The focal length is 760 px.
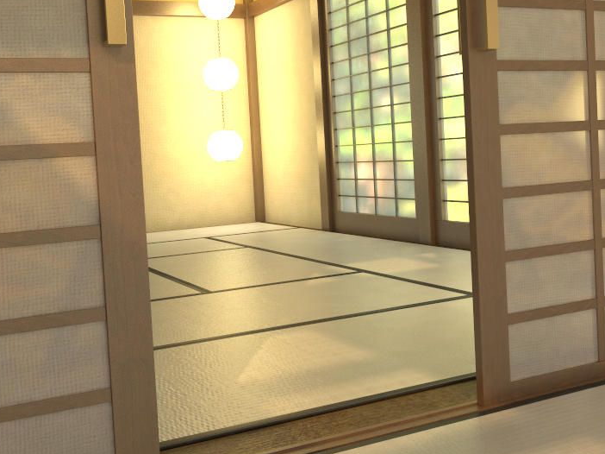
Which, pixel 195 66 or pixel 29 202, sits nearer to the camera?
pixel 29 202

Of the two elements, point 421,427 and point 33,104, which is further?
point 421,427

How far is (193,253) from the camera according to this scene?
5.90 m

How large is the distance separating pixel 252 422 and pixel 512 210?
95cm

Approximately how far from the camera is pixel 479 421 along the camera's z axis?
6.78 feet

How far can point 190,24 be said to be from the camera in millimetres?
7939

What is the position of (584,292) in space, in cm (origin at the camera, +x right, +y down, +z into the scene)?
(85, 20, 236)

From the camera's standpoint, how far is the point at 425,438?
196 centimetres

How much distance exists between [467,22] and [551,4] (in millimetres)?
322

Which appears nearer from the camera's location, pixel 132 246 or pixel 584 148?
pixel 132 246

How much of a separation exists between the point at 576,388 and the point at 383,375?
58 cm

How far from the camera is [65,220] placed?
1.62 m

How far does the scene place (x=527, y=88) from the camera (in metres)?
2.21

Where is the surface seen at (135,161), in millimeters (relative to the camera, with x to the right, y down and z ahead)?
(-370, -144, 1678)

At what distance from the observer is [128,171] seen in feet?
5.48

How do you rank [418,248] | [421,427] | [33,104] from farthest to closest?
[418,248] → [421,427] → [33,104]

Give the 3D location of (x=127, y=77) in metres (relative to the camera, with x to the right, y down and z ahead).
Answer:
(-0.38, -0.33, 1.66)

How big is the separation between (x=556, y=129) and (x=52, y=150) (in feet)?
4.74

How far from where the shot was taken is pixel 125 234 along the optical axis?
168cm

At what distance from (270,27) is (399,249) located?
133 inches

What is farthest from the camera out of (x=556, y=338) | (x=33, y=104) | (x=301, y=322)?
(x=301, y=322)

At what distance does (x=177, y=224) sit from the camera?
801 cm

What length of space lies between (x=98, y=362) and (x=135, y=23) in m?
6.56
